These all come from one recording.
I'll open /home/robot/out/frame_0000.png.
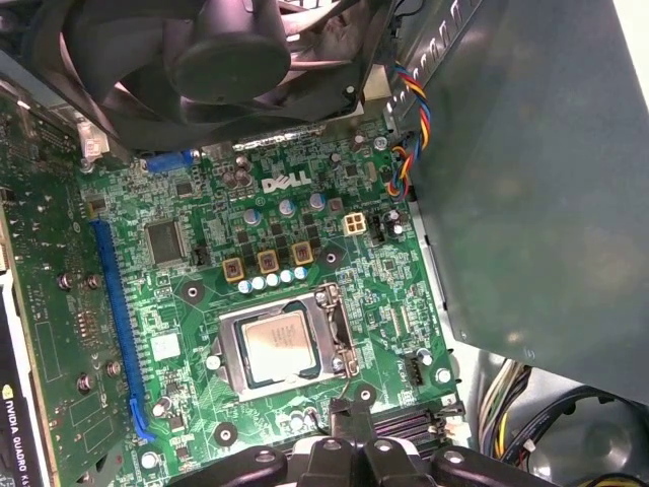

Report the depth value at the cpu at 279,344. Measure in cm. Looking through the camera, the cpu at 279,344 is about 20.6 cm away.
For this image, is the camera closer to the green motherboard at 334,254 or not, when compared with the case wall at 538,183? No.
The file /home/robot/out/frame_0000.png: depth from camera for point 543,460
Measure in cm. The estimated depth of point 543,460 from the camera is 22.7 cm.
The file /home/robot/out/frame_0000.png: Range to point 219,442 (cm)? The scene depth at point 219,442 is 20.4 cm.
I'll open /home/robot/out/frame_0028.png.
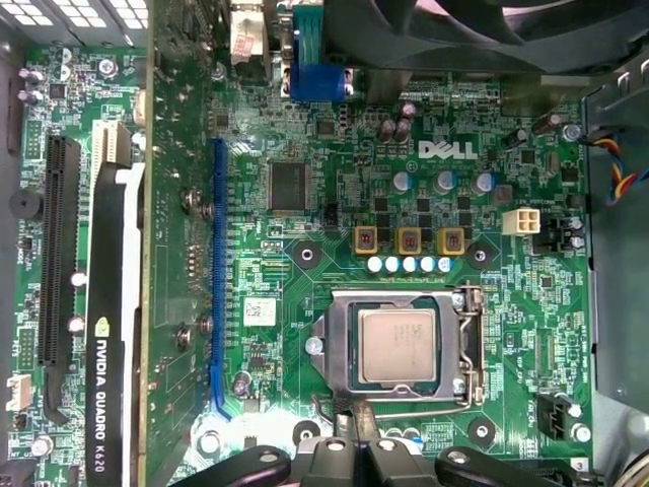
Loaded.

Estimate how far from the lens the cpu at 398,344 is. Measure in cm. The distance from the camera to the cpu at 398,344 is 16.5 cm.
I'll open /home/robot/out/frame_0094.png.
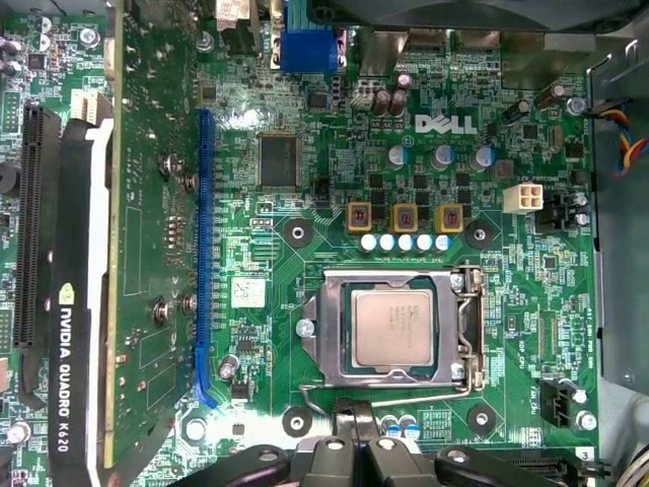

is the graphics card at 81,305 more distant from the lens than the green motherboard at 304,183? No.
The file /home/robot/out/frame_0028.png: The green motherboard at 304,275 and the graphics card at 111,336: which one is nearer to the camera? Of the green motherboard at 304,275 and the graphics card at 111,336, the shallower in depth is the graphics card.
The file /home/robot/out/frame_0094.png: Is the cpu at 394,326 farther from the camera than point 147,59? Yes.
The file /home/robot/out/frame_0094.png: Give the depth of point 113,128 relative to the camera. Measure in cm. The distance between the camera and point 113,128 comes out to 9.2 cm.
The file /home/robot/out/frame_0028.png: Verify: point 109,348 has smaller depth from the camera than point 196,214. Yes.
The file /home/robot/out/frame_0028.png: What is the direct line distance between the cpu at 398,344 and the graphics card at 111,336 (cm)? The actual distance between the cpu at 398,344 and the graphics card at 111,336 is close to 10.9 cm.
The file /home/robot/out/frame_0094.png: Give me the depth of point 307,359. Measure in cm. Measured from the camera, point 307,359 is 16.0 cm away.
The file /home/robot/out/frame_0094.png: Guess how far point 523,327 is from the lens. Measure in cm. The scene depth at point 523,327 is 16.6 cm.
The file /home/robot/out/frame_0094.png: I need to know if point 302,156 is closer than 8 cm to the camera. No.
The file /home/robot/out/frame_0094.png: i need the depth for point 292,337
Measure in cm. The distance between the lens and point 292,337 is 16.0 cm.
